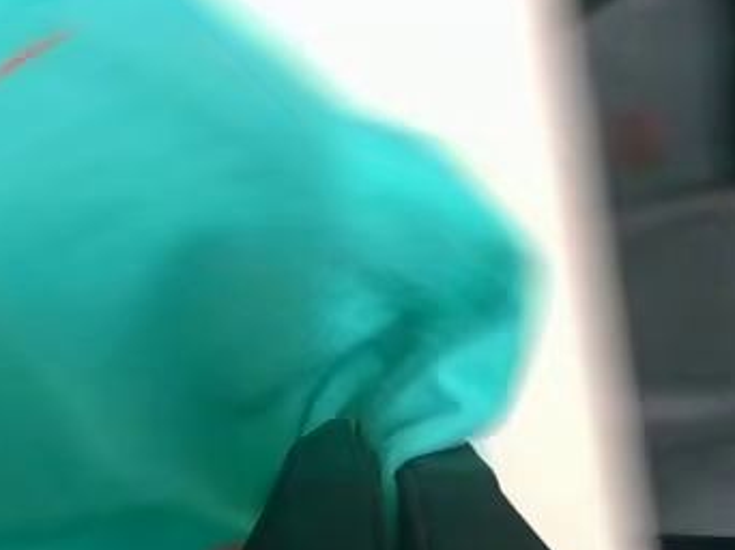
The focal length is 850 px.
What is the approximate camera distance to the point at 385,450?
0.08 m

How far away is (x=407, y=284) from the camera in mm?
95

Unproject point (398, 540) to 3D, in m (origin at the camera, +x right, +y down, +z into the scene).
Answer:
(0.003, 0.023, 0.072)

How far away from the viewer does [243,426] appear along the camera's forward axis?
0.09 m

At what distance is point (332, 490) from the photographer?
0.07 metres

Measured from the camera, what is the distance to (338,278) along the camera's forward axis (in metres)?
0.09

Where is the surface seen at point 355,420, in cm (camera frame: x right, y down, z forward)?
(-0.1, 1.5, 8.4)

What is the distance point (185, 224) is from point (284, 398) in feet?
0.07

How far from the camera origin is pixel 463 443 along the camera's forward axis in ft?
0.27

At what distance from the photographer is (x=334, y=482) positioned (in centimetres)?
7.4

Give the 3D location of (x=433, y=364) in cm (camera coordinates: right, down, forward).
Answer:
(0.7, 1.0, 9.1)

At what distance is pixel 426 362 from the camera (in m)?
0.09

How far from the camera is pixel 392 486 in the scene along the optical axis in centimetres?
7.7
